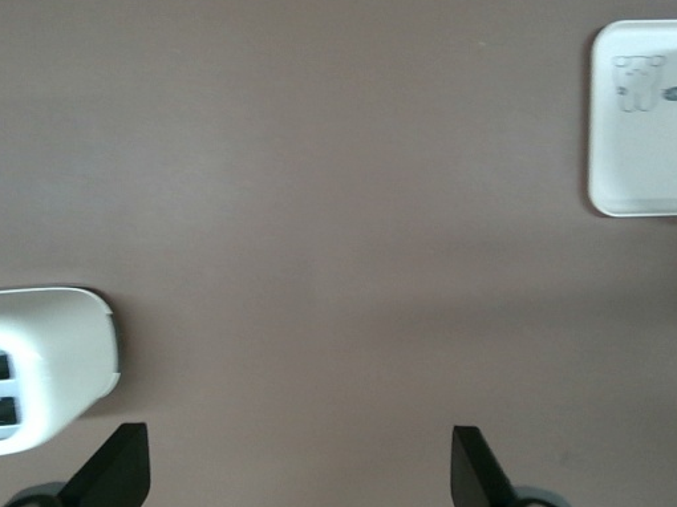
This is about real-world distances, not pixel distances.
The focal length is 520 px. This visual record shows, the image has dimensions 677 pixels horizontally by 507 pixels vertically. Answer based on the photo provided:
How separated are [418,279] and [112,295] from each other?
359 millimetres

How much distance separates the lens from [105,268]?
23.23 inches

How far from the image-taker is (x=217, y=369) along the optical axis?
0.61 m

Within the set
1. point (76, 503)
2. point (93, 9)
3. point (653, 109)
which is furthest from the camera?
point (653, 109)

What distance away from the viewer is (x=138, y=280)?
0.59 m

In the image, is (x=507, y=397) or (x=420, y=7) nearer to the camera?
(x=420, y=7)

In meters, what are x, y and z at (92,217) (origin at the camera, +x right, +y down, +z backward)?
(-0.282, -0.042, -0.583)

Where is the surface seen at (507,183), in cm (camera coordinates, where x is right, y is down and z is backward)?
(19.7, -8.1, -60.3)

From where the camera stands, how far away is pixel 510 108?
59.4 cm

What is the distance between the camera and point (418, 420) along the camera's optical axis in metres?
0.63

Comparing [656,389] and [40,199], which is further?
[656,389]

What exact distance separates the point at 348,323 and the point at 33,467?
42.0 centimetres

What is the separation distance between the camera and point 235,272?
598mm

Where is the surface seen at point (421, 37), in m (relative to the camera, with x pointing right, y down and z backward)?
(0.093, -0.243, -0.582)

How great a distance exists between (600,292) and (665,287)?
0.08 meters

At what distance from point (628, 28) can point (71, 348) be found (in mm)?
689

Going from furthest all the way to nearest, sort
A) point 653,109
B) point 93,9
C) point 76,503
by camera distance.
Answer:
point 653,109, point 93,9, point 76,503

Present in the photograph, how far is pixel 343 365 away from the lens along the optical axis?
24.21 inches

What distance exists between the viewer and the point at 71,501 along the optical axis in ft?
0.37

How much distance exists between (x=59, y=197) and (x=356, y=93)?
1.174 feet

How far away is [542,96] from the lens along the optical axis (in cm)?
59.5

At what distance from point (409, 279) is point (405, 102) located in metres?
0.20

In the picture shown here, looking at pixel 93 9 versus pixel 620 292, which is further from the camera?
pixel 620 292
